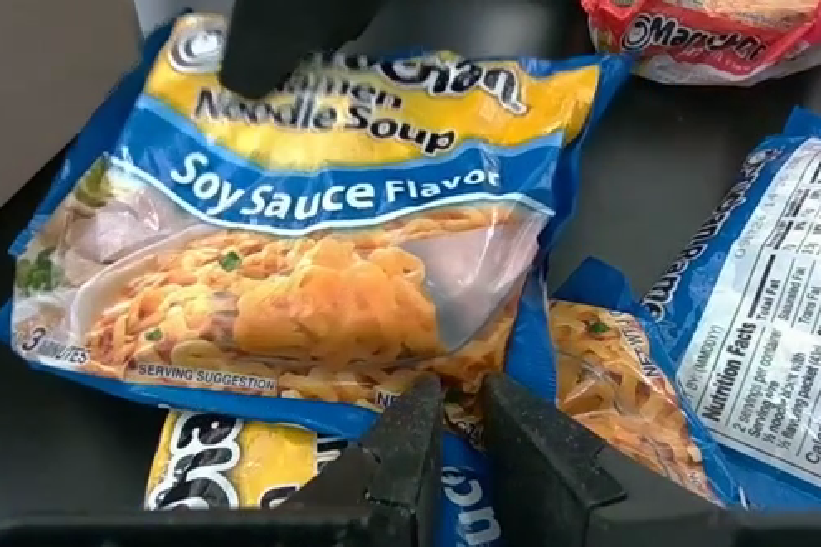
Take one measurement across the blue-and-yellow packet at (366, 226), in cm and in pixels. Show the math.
True size ~ 11.2 cm
Endpoints: (57, 179), (542, 254)
Size in the image = sqrt((542 - 57)**2 + (254 - 179)**2) = 491 px
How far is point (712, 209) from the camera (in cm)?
17.4
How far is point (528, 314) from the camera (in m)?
0.109
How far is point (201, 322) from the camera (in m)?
0.100
